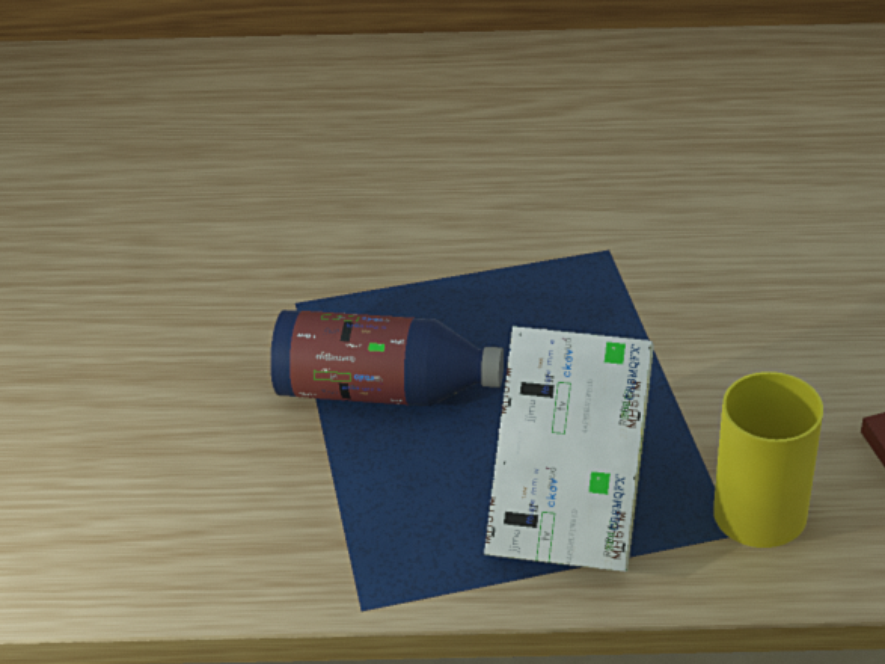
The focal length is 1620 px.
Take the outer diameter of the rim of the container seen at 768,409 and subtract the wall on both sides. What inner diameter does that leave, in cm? 6.3 cm.
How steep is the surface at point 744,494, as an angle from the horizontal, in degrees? 90 deg.
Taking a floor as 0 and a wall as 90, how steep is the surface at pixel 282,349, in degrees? 42 deg.
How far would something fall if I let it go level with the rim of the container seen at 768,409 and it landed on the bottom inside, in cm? 10.4 cm.
